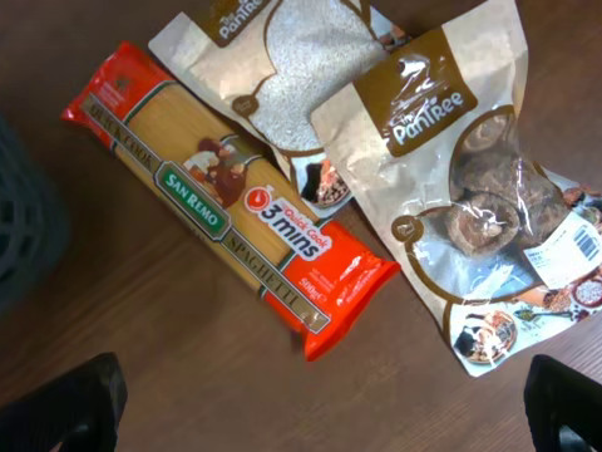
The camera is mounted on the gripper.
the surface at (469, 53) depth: 26.8 cm
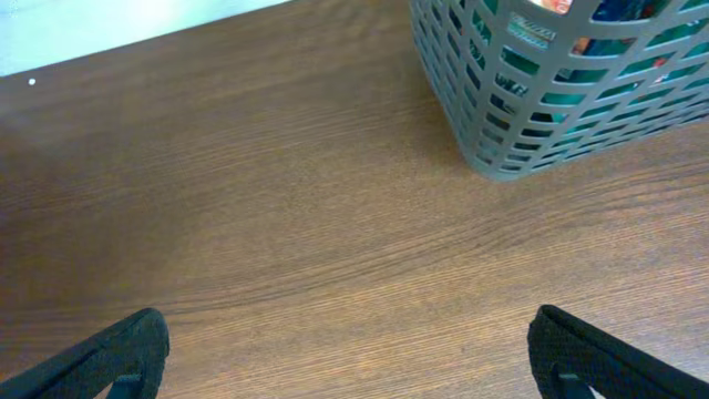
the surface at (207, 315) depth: 35.4 cm
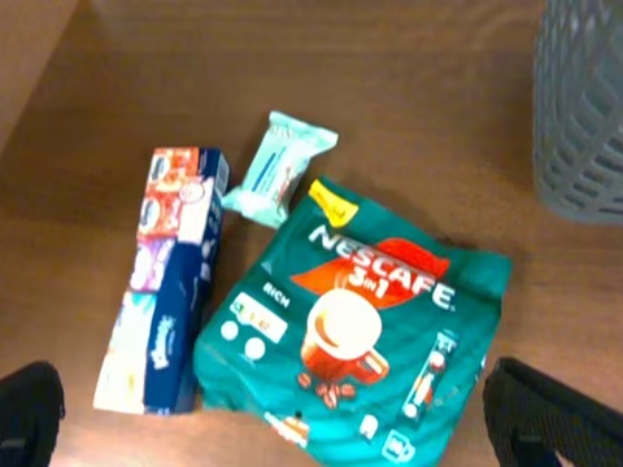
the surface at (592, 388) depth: 35.6 cm
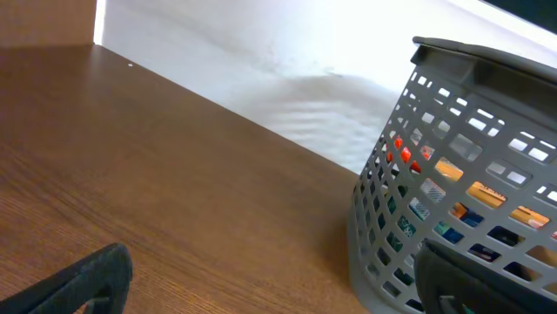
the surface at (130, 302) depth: 22.9 cm
